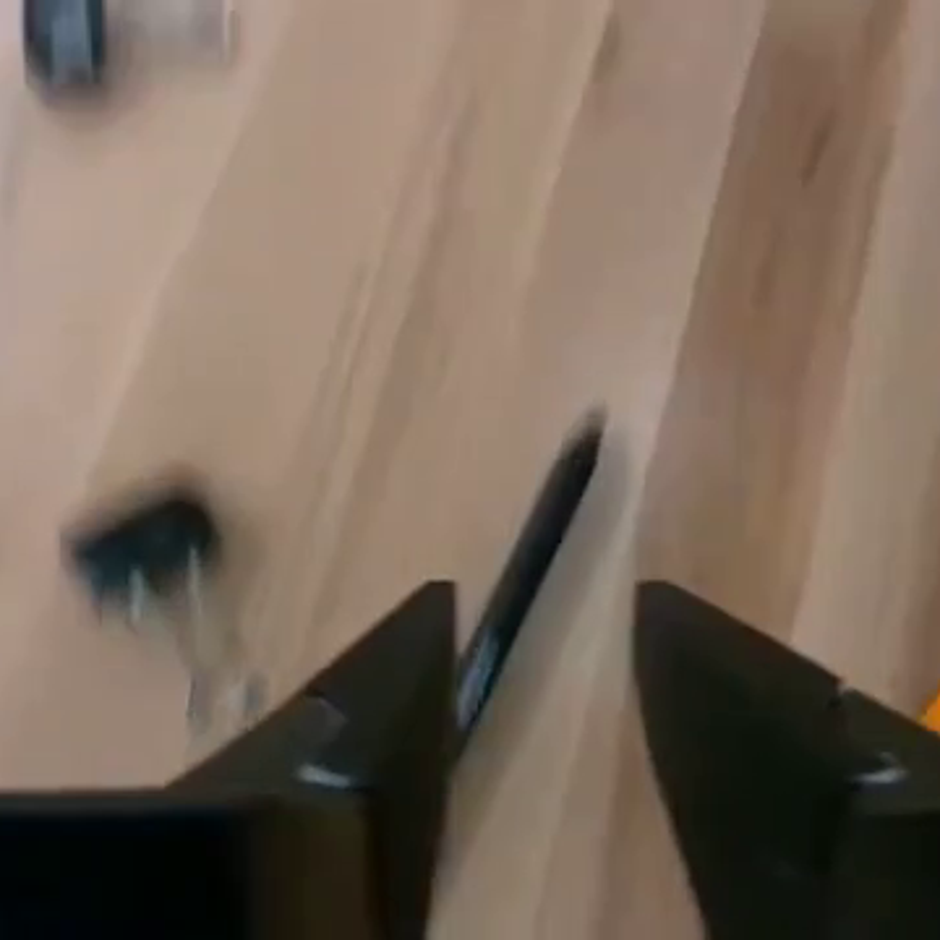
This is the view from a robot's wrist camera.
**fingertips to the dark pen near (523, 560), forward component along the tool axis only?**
The forward distance from the fingertips along the approach axis to the dark pen near (523, 560) is 8.9 cm.

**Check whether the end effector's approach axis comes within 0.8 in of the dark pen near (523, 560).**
No.

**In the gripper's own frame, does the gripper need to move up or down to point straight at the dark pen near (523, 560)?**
For pointing at the dark pen near (523, 560), the required vertical shift in the end effector's frame is down.

